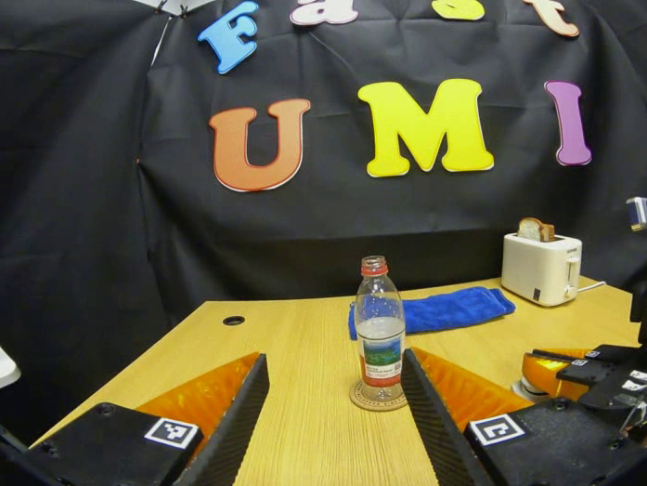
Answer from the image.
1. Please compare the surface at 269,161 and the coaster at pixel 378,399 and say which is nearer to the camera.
the coaster at pixel 378,399
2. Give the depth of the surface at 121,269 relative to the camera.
0.676 meters
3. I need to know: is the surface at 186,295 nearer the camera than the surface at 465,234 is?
no
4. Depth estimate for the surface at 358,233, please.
0.709 meters
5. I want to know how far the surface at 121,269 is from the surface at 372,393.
0.727 meters
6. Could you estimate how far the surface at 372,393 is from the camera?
0.326 meters
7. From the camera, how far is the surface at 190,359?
0.448 meters
